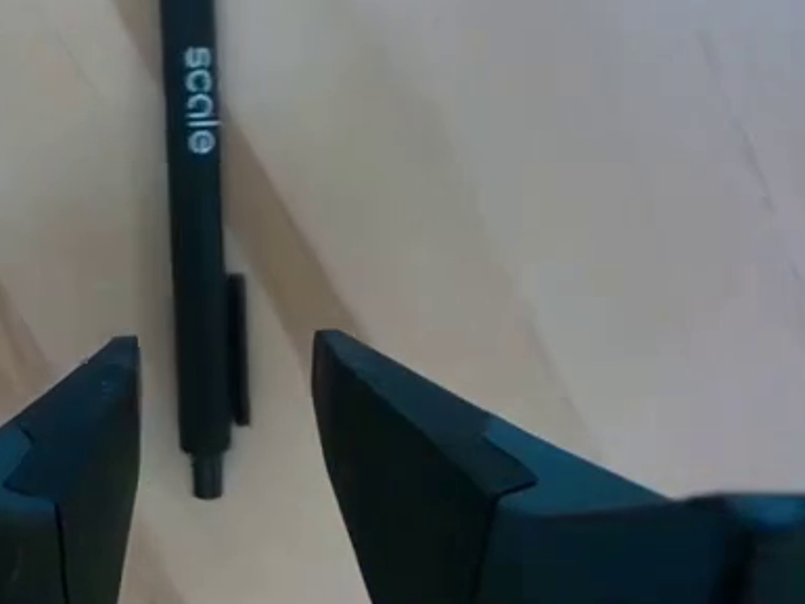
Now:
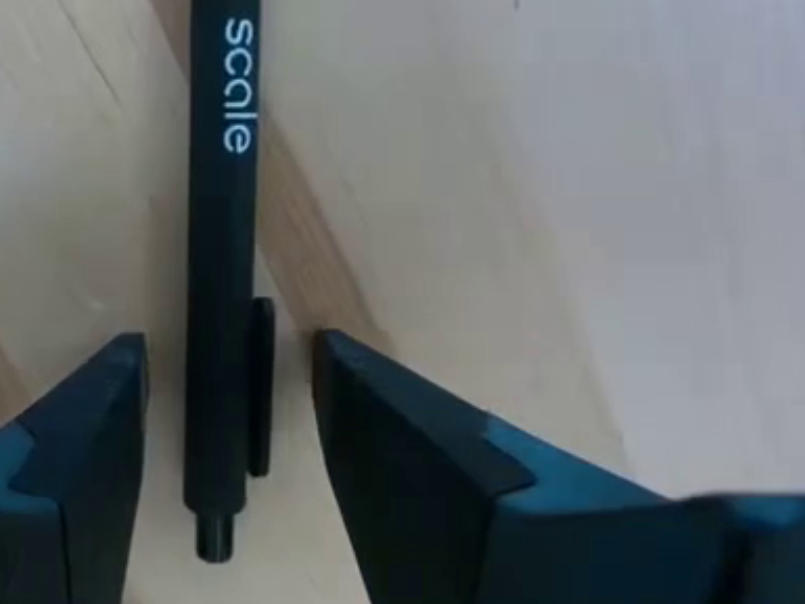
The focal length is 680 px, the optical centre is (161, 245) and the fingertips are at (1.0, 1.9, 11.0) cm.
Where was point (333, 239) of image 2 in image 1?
[290, 225]
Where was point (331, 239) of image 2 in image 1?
[289, 225]
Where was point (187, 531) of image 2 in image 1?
[183, 474]
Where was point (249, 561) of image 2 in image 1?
[238, 495]
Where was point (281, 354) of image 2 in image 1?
[256, 321]
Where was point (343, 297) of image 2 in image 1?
[302, 274]
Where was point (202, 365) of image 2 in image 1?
[187, 330]
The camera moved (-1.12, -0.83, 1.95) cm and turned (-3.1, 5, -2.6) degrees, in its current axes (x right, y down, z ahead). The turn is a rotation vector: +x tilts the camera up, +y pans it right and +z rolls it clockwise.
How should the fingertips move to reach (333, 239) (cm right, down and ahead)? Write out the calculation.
Same point in image 1: (290, 225)
Lens distortion: small
With the camera's turn undone = (290, 225) rotated by (3.1, -5, 2.6) degrees = (231, 193)
Parallax in x = 231 − 333 = -102 px
Pixels from centre = 231 − 161 = 70 px
Depth = (focal length × move right − pixels from centre × move ahead) / parallax = (680 × (-1.12) − 70 × 1.95) / (-102) = (-761.6 − 136.5) / (-102) = -898.1 / (-102) = 8.8 cm
Right of the camera = (x − centre x) × depth / focal length = (333 − 161) × 8.8 / 680 = 2.2 cm
Down from the camera = (y − centre y) × depth / focal length = (239 − 245) × 8.8 / 680 = -0.1 cm
From the fingertips = (right, down, depth) − fingertips = (2.2, -0.1, 8.8) − (1.0, 1.9, 11.0) = (1.2, -2.0, -2.2) cm
Between the fingers? no
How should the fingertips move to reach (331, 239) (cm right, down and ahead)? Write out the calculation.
Same point in image 1: (289, 225)
Lens distortion: small
With the camera's turn undone = (289, 225) rotated by (3.1, -5, 2.6) degrees = (230, 193)
Parallax in x = 230 − 331 = -101 px
Pixels from centre = 230 − 161 = 69 px
Depth = (focal length × move right − pixels from centre × move ahead) / parallax = (680 × (-1.12) − 69 × 1.95) / (-101) = (-761.6 − 134.55) / (-101) = -896.15 / (-101) = 8.9 cm
Right of the camera = (x − centre x) × depth / focal length = (331 − 161) × 8.9 / 680 = 2.2 cm
Down from the camera = (y − centre y) × depth / focal length = (239 − 245) × 8.9 / 680 = -0.1 cm
From the fingertips = (right, down, depth) − fingertips = (2.2, -0.1, 8.9) − (1.0, 1.9, 11.0) = (1.2, -2.0, -2.1) cm
Between the fingers? no
